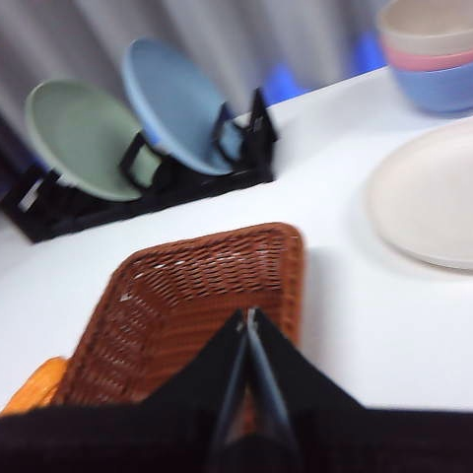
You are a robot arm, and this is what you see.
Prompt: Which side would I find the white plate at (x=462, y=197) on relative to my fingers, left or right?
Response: Right.

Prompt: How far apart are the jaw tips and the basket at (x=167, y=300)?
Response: 350 millimeters.

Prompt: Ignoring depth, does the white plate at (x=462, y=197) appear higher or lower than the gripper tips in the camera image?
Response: Higher.

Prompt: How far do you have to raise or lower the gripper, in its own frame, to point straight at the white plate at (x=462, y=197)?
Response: Down: 49 millimeters.

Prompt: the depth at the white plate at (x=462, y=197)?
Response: 427 millimeters.

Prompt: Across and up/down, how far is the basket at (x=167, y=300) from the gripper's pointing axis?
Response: Left: 85 millimeters / down: 158 millimeters.

